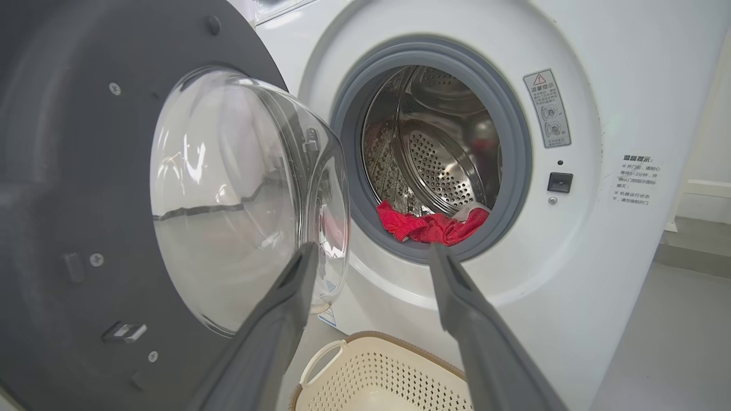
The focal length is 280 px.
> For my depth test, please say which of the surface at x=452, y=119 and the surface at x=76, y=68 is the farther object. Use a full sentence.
Between the surface at x=452, y=119 and the surface at x=76, y=68, the one lying at greater depth is the surface at x=452, y=119.
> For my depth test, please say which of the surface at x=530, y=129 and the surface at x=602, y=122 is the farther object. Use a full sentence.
Between the surface at x=530, y=129 and the surface at x=602, y=122, the one lying at greater depth is the surface at x=530, y=129.
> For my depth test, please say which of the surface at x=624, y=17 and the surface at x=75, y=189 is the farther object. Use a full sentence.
Between the surface at x=624, y=17 and the surface at x=75, y=189, the one lying at greater depth is the surface at x=624, y=17.
